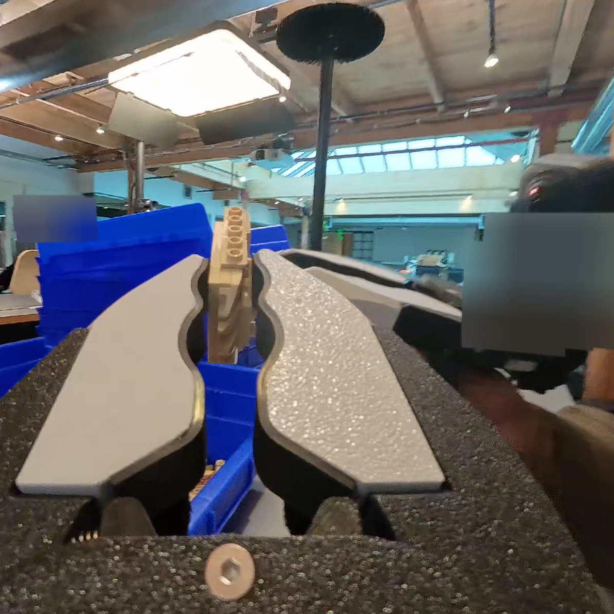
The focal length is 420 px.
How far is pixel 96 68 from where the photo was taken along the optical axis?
436.9 centimetres

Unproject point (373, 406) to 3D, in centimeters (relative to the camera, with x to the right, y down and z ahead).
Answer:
(1.1, 1.8, 8.0)

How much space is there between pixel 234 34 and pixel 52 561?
2.254 feet

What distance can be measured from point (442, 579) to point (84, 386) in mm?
63

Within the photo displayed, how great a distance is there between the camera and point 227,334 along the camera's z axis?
0.125m

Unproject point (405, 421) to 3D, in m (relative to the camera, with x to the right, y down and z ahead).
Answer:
(0.016, 0.020, 0.078)

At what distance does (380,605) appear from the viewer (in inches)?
1.99

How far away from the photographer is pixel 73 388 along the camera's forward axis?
7.3 centimetres

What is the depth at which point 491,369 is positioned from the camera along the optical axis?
0.768 feet

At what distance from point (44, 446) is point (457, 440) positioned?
0.069m

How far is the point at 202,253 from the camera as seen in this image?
0.412 metres

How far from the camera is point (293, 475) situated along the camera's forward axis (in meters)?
0.072

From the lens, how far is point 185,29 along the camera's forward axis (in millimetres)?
2431

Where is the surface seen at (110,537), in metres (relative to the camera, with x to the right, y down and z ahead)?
(-0.027, 0.031, 0.053)

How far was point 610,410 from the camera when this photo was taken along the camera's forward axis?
4.743ft
